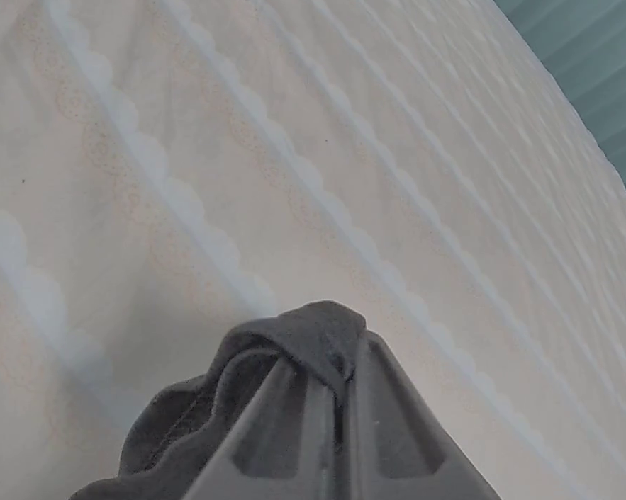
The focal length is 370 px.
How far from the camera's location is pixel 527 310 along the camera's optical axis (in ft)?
1.064

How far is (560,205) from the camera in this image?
1.541 feet

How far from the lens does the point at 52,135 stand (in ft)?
0.475

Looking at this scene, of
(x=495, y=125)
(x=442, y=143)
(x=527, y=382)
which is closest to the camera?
(x=527, y=382)

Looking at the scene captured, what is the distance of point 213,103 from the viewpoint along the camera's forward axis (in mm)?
200

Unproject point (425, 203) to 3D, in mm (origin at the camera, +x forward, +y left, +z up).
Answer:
(283, -89, 35)

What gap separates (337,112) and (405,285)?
133 mm

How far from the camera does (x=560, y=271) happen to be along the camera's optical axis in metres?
0.397

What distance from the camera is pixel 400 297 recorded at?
0.239 meters

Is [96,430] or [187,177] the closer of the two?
[96,430]

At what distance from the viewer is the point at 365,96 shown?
28.3 cm

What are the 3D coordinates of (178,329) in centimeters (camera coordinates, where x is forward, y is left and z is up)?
(16.0, 5.8, -3.6)

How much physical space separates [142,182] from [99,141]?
0.095 feet

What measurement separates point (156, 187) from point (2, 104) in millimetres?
85

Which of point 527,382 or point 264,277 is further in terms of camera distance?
point 527,382

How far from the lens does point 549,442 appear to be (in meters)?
0.285

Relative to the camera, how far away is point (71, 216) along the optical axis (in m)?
0.145

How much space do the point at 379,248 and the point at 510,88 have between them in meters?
0.483

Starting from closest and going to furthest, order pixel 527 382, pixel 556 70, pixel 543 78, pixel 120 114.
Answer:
1. pixel 120 114
2. pixel 527 382
3. pixel 543 78
4. pixel 556 70

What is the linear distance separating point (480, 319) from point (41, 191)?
29.4cm

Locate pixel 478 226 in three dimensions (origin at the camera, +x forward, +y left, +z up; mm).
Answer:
(319, -150, 17)

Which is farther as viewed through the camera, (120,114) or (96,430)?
(120,114)

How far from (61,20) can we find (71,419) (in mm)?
195
